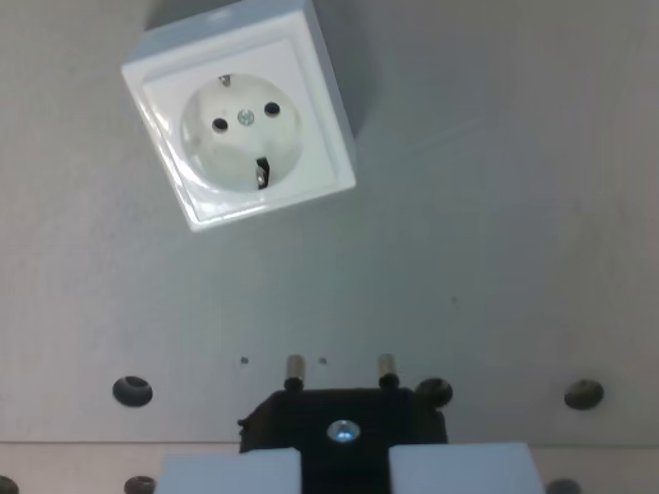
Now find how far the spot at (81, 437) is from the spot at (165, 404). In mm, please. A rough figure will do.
Approx. 46 mm.
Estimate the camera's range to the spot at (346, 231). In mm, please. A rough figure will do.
Approx. 323 mm.
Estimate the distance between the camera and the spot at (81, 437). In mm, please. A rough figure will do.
Approx. 369 mm.
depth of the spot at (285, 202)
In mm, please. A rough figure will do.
Approx. 263 mm.
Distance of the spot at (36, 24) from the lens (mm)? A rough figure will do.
Approx. 285 mm.
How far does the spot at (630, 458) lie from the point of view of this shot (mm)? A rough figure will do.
Approx. 382 mm.
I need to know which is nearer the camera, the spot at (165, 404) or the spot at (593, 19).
The spot at (593, 19).
